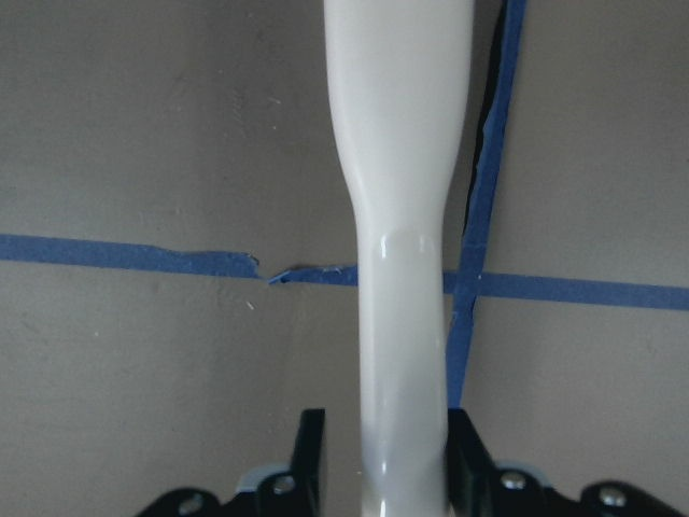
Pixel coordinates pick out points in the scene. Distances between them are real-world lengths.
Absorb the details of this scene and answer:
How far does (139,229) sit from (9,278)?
0.054 meters

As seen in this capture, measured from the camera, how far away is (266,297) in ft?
0.645

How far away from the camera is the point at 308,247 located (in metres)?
0.192

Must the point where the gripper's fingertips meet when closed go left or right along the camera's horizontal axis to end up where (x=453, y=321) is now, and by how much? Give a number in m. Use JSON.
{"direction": "right", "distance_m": 0.031}

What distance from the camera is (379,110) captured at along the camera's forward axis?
12.7 cm

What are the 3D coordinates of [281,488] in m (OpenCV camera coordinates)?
(-0.015, 0.051, 0.110)

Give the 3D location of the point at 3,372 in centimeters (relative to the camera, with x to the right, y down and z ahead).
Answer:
(-13.9, 4.7, 19.7)

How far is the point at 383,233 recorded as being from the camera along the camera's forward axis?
0.129 m

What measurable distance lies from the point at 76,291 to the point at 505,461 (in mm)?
190

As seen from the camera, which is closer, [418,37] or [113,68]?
[418,37]

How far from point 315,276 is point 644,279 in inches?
5.28

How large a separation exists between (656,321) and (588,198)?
0.207ft

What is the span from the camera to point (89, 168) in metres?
0.180

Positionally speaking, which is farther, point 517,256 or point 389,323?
point 517,256

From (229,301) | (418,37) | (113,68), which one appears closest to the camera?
(418,37)

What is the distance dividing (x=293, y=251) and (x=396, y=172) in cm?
7.6

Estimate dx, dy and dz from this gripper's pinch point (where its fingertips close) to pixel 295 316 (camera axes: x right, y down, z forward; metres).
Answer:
(-0.033, -0.036, 0.040)

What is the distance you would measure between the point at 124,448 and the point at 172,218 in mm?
102

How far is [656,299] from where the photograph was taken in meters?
0.206

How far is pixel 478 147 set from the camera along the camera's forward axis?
0.609 ft

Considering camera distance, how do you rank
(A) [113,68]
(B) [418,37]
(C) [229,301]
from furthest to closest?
(C) [229,301] → (A) [113,68] → (B) [418,37]

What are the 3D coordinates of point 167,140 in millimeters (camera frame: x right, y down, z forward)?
(-66, -41, 180)

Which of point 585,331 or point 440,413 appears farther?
point 585,331

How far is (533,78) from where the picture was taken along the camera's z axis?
0.181 meters

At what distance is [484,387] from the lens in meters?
0.211

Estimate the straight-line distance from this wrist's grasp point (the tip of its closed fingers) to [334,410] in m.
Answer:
0.054

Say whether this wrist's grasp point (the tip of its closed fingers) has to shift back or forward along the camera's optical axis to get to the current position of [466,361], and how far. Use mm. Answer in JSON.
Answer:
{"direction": "forward", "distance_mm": 48}
